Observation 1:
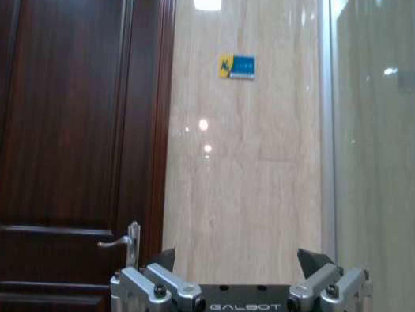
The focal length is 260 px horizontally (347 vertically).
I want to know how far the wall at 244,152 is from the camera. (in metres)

0.825 m

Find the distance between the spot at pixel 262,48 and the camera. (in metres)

0.886 m

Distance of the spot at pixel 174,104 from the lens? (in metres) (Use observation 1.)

0.857 m

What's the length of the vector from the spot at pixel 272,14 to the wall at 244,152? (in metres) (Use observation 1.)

0.392 m

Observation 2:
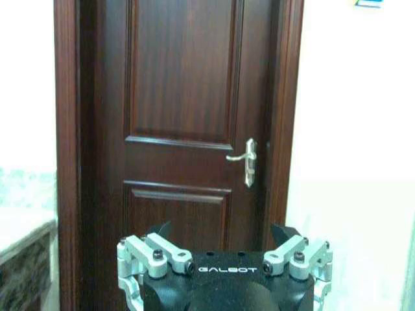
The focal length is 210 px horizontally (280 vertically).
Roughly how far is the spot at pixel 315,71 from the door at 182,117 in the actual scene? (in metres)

0.500 m

